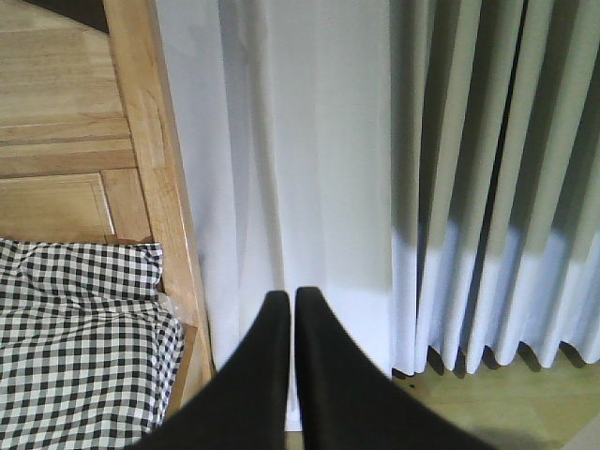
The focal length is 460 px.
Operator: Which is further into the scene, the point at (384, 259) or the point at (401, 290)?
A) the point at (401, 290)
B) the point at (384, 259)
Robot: A
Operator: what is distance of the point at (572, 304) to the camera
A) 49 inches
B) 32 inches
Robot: A
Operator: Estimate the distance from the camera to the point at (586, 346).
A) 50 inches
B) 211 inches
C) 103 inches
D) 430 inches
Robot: A
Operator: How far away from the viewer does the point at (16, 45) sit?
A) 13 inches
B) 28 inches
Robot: B
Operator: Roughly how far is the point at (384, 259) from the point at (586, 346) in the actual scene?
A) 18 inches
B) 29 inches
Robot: B
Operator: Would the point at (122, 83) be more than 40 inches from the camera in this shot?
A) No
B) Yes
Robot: A
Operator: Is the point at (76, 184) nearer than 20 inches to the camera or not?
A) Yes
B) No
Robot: B
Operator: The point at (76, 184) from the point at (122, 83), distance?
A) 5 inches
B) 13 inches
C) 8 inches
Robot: C
